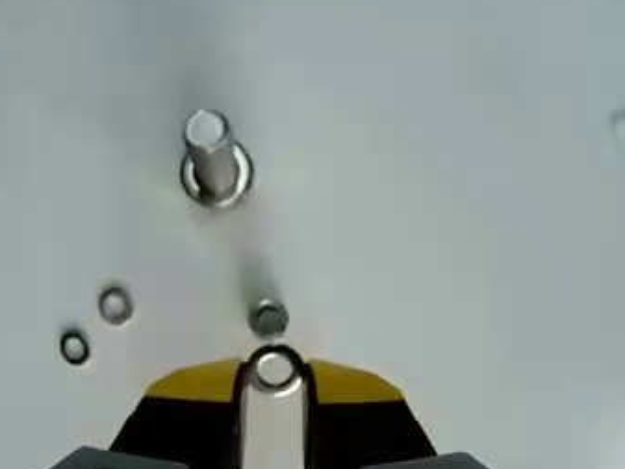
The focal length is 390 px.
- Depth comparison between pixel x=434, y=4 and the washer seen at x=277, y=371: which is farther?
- pixel x=434, y=4
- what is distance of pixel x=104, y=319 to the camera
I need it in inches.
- 7.0 in
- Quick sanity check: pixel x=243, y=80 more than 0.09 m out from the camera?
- yes
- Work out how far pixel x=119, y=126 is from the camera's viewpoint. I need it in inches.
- 7.8 in
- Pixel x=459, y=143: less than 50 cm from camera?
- yes
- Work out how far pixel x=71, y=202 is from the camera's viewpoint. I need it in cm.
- 18.5 cm
